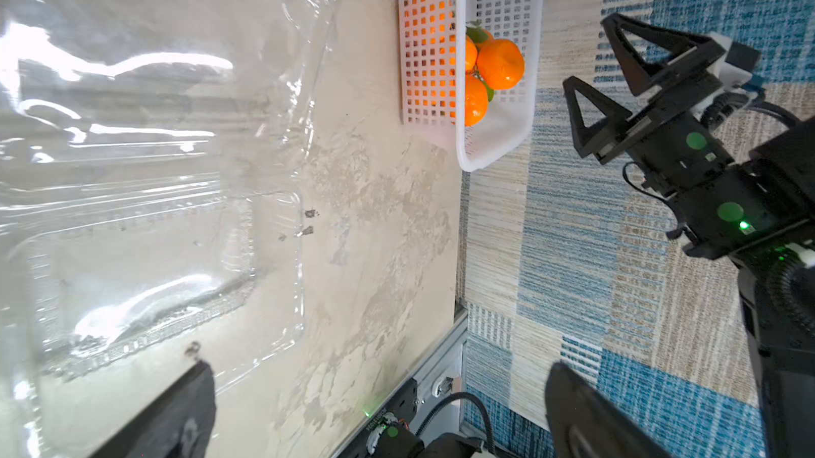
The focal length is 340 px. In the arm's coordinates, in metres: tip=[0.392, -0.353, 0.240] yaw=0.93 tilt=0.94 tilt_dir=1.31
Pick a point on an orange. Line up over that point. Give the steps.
Orange: at (500, 64)
Where the gripper would land: (128, 231)
Offset right in the image ≈ 0.393 m
Offset up in the image ≈ 0.137 m
Image right, in the arm's axes = (cos(yaw), sin(yaw)) = (cos(0.93), sin(0.93)) = (0.598, 0.802)
Image up, in the arm's axes = (-sin(yaw), cos(yaw)) = (-0.802, 0.598)
Move = offset right · image right + offset up · image up = 0.393 · (0.598, 0.802) + 0.137 · (-0.802, 0.598) = (0.125, 0.397) m
Target = tip + move = (0.392, -0.353) + (0.125, 0.397) = (0.517, 0.044) m
Distance to move = √(0.125² + 0.397²) = 0.416 m
Lined up before the move (within 0.02 m)? 0.416 ≥ 0.02, so no
